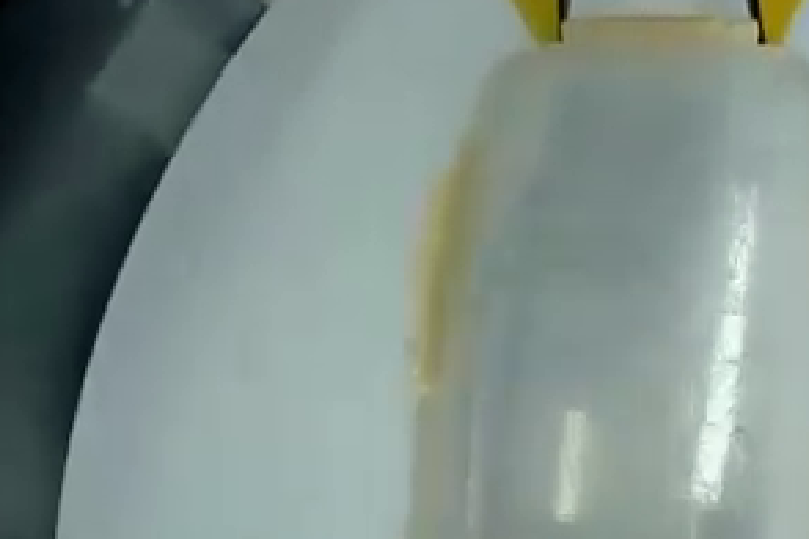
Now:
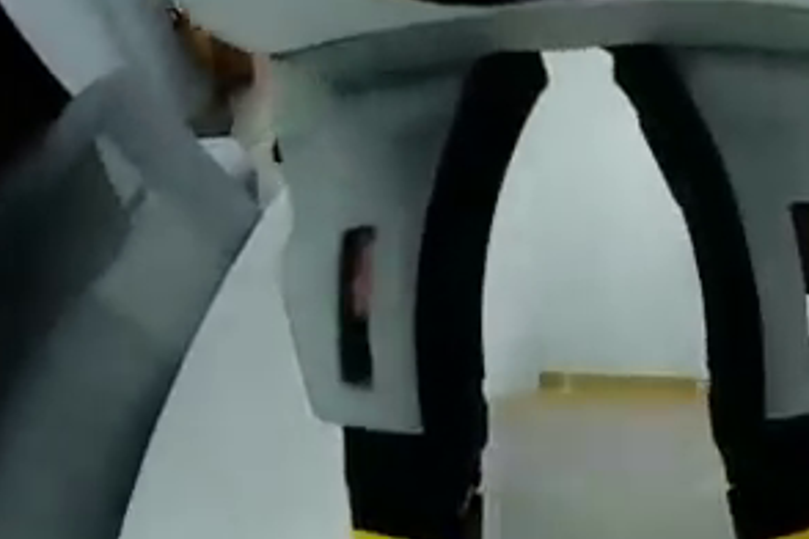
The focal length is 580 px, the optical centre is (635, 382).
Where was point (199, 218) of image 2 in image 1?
[200, 18]
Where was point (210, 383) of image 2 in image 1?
[202, 161]
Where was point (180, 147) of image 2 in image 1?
out of view
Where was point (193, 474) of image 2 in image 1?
[180, 242]
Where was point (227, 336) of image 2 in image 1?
[221, 119]
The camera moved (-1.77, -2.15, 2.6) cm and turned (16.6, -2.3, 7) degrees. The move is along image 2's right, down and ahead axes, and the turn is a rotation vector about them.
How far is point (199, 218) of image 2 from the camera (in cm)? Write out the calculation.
Match in image 1: (200, 18)
Lens distortion: too large to triangulate
Estimated depth ≈ 29.4 cm
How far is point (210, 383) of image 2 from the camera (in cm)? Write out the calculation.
Match in image 1: (202, 161)
Lens distortion: too large to triangulate
Estimated depth ≈ 26.2 cm
